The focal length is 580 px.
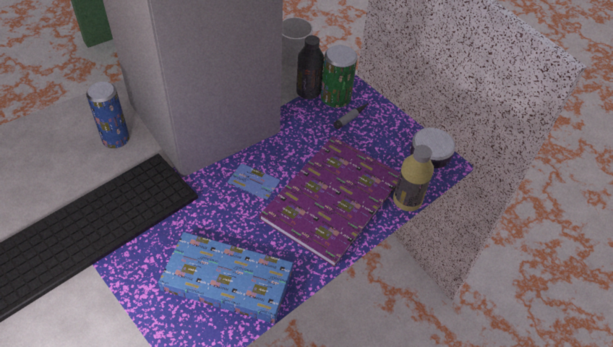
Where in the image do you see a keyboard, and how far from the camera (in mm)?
(87, 231), 986 mm

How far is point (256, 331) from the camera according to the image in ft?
2.982

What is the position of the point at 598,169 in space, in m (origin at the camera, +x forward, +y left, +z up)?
(2.253, -1.146, 0.016)

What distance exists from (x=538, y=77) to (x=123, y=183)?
0.852m

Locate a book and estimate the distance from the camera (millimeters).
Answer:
(331,199), 1057 millimeters

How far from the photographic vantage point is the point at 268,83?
3.441 ft

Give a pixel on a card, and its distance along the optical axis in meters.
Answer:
(254, 181), 1.091 meters

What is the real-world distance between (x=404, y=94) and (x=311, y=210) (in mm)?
686

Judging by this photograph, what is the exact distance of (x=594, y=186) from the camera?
2197 millimetres

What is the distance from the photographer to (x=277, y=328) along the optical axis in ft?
5.841

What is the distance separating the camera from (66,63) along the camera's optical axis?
2.473 metres

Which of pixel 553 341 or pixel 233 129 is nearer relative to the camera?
pixel 233 129

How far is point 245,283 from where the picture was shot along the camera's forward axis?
92.8 centimetres

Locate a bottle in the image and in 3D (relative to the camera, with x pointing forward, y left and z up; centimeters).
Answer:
[310,69], at (117.1, -0.8, 21.3)

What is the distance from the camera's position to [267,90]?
1062 millimetres

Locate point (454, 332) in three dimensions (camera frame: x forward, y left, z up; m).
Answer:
(1.803, -0.463, -0.497)

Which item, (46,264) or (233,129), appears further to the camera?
(233,129)

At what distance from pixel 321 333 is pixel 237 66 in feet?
3.495

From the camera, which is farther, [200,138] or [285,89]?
[285,89]

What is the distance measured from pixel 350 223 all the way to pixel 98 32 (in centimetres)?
192.2

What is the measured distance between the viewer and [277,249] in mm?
1003
